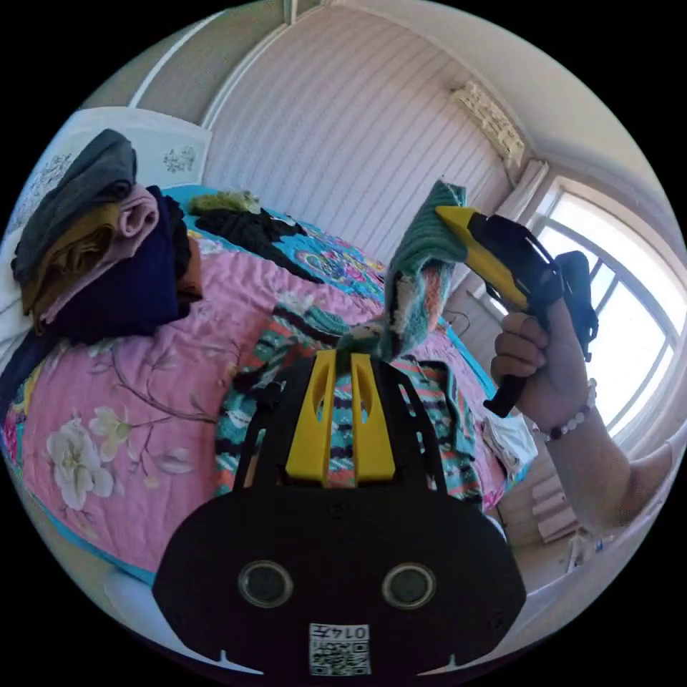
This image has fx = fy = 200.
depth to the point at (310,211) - 170.4 centimetres
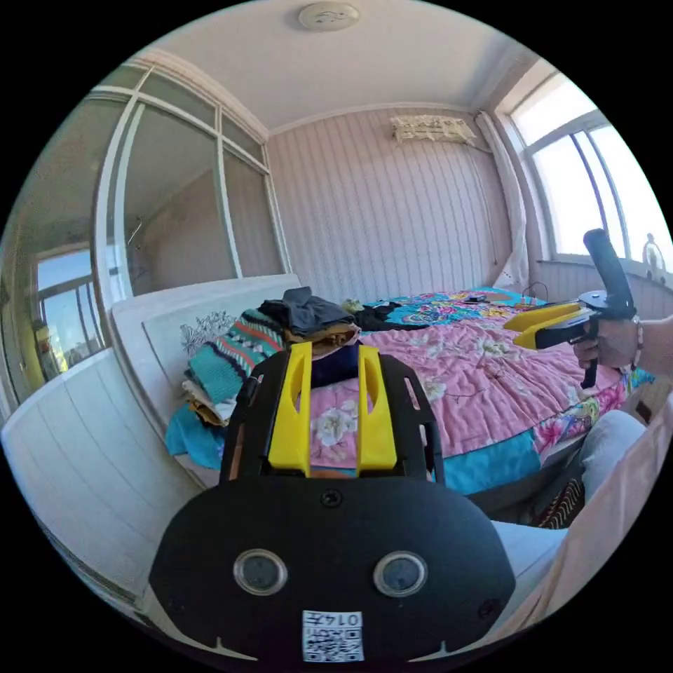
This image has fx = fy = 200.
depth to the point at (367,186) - 206.0 centimetres
